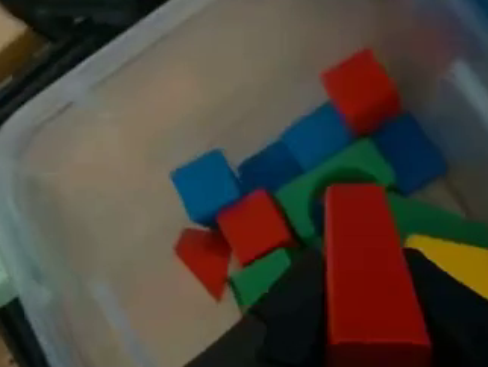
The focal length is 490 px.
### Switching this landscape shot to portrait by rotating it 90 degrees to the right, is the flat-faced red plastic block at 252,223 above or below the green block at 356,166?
above

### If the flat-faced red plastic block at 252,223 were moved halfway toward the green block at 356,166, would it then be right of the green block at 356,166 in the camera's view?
no

